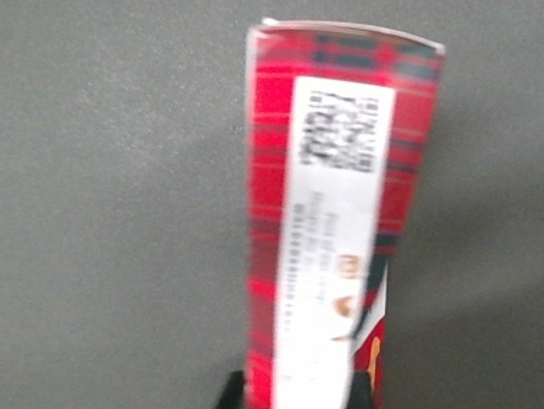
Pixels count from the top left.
Operator: Estimate the camera's range to pixel column 71, row 324. Report lengths in centimeters. No need to be exact. Answer in a sentence.
Robot: The distance from the camera to pixel column 71, row 324 is 23 centimeters.
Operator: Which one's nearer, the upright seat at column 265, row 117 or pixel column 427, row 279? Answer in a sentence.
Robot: I don't see the upright seat anywhere in the frame.
Operator: Estimate how far from the lens pixel column 253, row 158 is. Report lengths in centimeters. No need to be exact. Answer in a sentence.
Robot: The distance between the lens and pixel column 253, row 158 is 12 centimeters.
Operator: Where in the image do you see the red cookie box, and how far from the camera (in centimeters)?
Robot: column 332, row 250, 12 centimeters
